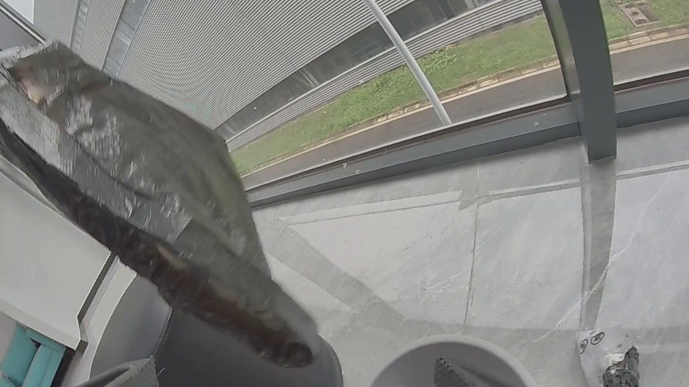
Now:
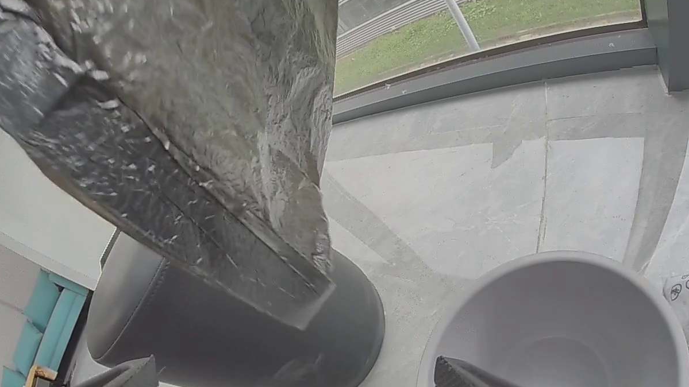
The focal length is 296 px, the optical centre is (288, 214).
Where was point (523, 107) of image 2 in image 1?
[458, 185]
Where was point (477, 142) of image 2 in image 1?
[418, 219]
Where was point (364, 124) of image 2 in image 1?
[325, 199]
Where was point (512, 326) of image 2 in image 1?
[432, 384]
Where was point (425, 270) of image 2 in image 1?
[375, 334]
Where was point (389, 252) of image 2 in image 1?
[345, 318]
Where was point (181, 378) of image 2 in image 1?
out of view
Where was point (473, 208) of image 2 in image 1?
[414, 279]
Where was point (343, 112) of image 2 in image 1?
[308, 187]
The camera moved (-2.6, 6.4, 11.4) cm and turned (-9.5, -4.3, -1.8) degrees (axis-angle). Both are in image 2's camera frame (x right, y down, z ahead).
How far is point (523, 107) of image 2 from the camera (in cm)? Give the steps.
Match in image 1: (458, 185)
Lens distortion: too large to triangulate
Depth ~ 52.3 cm
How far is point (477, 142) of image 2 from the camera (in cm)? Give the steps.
Match in image 1: (418, 219)
Lens distortion: too large to triangulate
Depth ~ 58.2 cm
